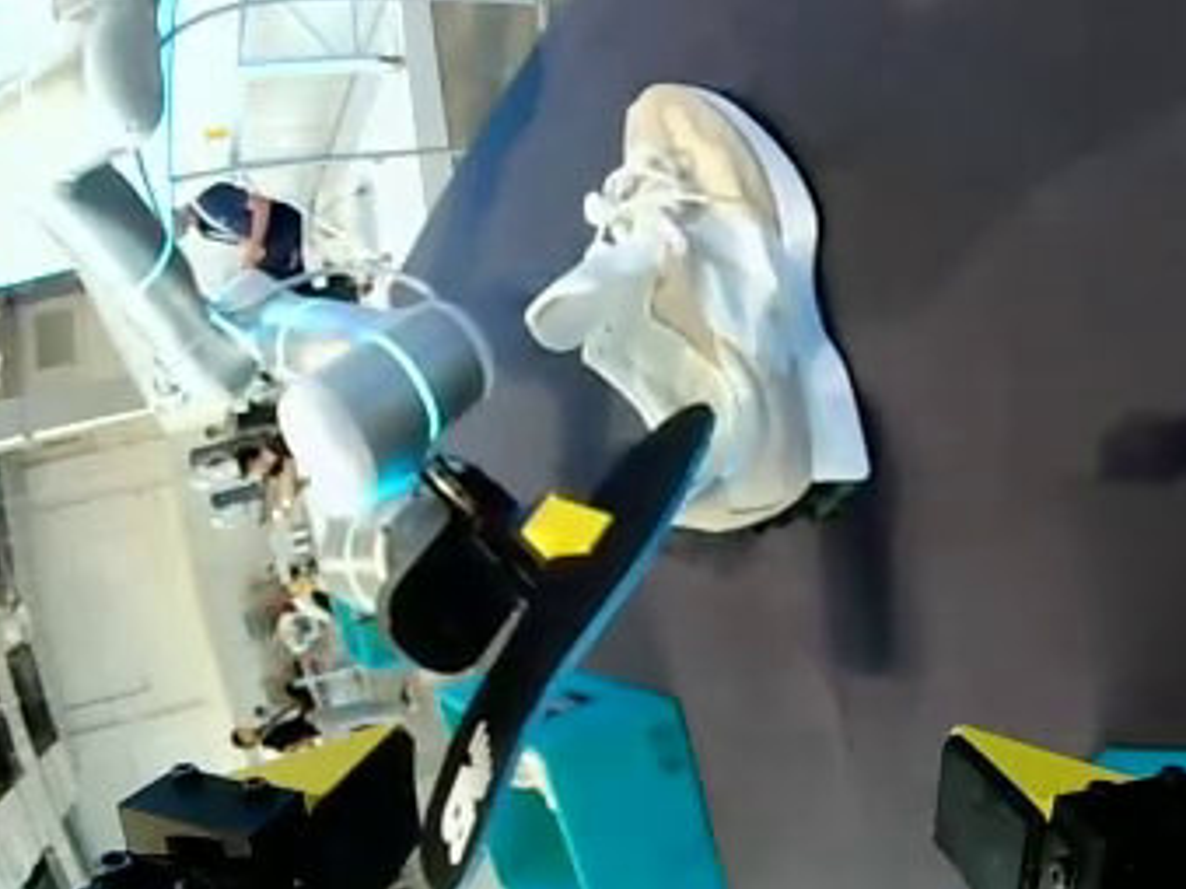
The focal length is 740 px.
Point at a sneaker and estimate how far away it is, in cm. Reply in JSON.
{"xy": [704, 288], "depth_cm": 37.8}
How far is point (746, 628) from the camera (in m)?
0.55
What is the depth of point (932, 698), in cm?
40.7
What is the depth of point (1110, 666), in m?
0.31
